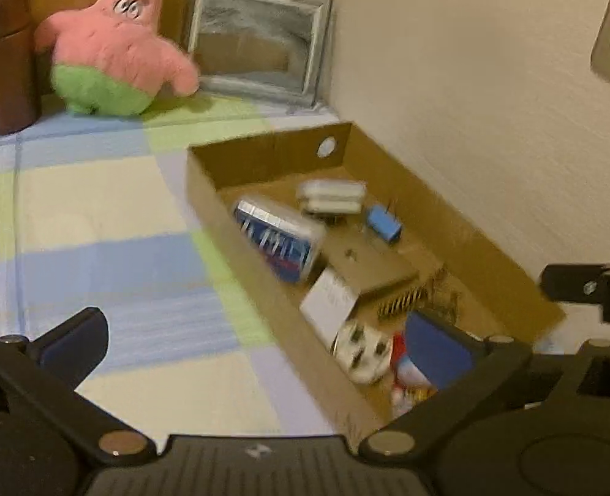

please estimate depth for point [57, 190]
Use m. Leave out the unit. 0.443
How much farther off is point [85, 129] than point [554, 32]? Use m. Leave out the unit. 0.186
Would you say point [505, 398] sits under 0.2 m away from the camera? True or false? True.
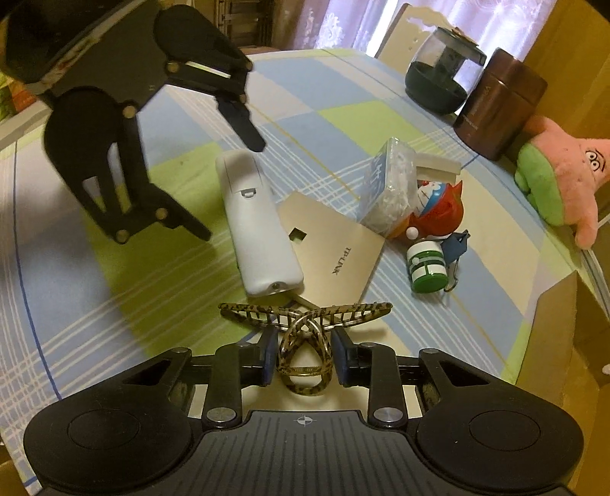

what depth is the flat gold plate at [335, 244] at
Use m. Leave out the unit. 0.208
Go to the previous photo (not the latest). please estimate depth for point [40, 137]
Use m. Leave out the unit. 0.508
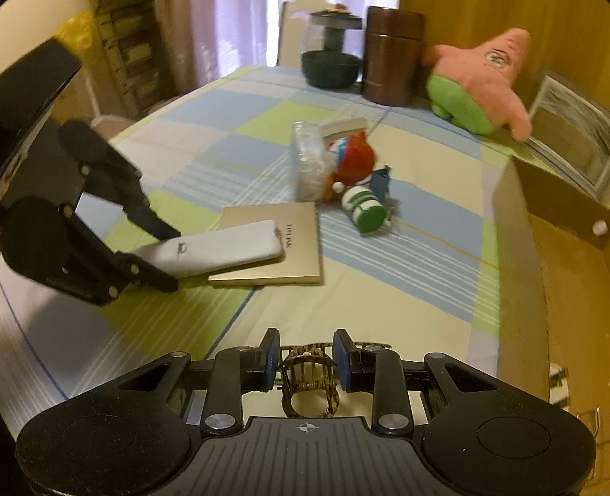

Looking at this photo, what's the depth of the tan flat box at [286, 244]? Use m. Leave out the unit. 0.242
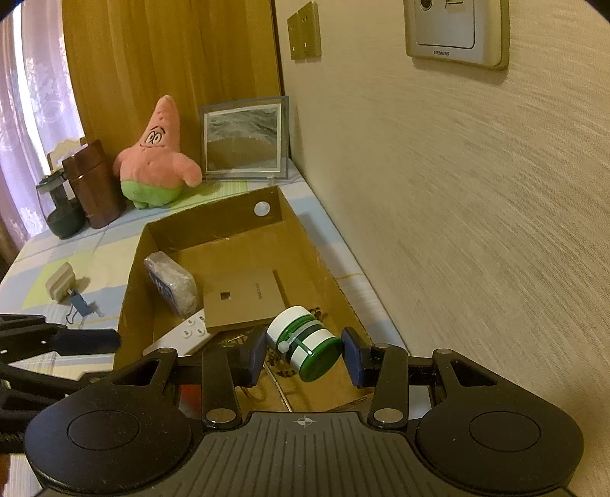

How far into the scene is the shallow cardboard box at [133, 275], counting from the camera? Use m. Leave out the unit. 0.296
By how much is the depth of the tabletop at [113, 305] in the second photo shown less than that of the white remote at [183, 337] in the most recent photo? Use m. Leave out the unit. 0.122
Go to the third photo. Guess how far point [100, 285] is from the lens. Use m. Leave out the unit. 0.144
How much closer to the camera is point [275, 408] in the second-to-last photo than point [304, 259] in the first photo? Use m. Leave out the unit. 0.234
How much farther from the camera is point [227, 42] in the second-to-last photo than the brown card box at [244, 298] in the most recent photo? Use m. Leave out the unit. 1.087
